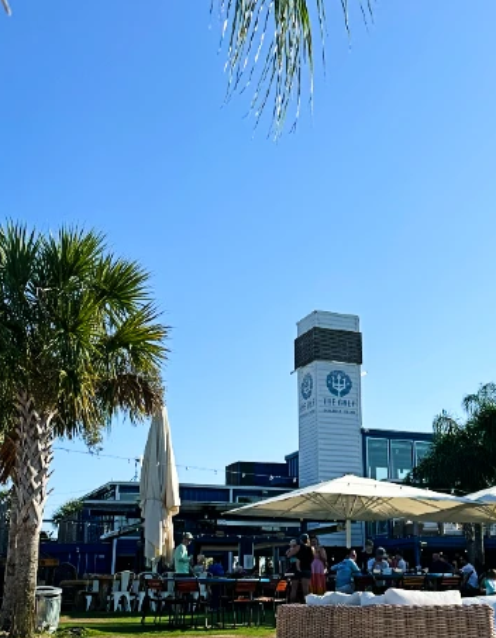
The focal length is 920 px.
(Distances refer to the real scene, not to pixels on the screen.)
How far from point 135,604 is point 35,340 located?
25.3ft

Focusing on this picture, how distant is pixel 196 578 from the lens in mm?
14230

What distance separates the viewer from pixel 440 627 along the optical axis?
23.2 feet

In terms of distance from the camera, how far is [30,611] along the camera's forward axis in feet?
38.2

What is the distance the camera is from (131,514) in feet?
94.4

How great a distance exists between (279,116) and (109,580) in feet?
54.5

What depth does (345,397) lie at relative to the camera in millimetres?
37286

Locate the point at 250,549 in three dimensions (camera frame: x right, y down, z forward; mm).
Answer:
(75, 7340, 28950)

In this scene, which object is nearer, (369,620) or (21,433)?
(369,620)

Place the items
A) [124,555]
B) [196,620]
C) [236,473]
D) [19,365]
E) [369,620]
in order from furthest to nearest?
[236,473], [124,555], [196,620], [19,365], [369,620]

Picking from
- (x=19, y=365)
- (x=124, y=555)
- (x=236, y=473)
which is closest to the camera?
(x=19, y=365)

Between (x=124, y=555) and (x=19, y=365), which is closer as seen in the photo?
(x=19, y=365)

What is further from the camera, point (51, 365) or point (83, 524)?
point (83, 524)

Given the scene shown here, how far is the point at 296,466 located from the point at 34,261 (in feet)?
98.0

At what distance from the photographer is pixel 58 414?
13434 millimetres

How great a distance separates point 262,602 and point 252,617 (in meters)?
0.54

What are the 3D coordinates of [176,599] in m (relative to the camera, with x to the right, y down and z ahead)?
(-1.07, 4.26, 13.91)

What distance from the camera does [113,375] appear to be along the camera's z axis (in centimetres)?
1327

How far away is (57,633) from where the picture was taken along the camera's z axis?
12229 millimetres

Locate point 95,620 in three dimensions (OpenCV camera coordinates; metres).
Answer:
(-2.54, 5.05, 15.40)

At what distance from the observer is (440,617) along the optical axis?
23.2 ft

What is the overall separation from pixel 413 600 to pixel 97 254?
23.2ft

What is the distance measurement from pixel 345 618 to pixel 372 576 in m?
7.24
